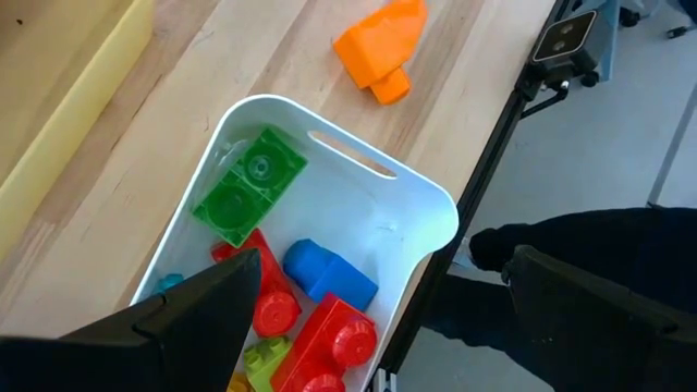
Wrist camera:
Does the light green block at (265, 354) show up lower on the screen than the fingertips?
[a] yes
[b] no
a
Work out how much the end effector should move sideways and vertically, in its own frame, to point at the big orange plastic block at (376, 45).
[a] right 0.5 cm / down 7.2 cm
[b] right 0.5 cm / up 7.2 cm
b
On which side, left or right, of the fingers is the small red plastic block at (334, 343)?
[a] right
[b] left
b
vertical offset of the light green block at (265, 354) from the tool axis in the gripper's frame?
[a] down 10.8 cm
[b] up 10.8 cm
a
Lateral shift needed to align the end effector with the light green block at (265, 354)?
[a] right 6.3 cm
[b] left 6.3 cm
b
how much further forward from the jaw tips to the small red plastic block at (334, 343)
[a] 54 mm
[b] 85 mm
a
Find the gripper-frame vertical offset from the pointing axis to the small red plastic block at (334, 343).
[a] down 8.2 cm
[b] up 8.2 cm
a
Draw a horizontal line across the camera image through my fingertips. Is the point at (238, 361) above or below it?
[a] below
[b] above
a
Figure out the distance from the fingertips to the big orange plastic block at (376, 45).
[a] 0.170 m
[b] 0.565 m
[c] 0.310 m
a
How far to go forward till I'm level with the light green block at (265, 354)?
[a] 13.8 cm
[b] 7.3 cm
b
